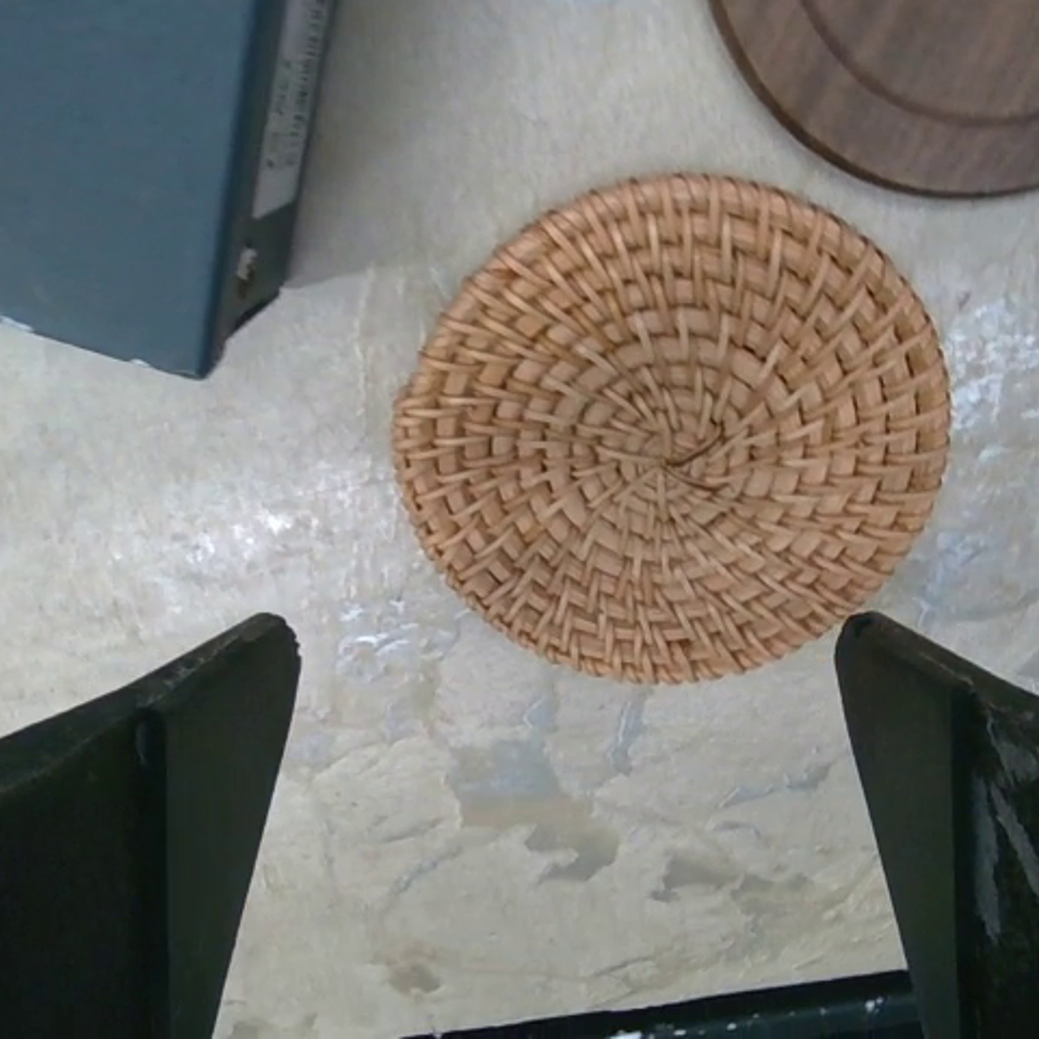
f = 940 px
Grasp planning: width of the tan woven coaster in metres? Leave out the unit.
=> 0.095
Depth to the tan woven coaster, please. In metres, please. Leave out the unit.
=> 0.165
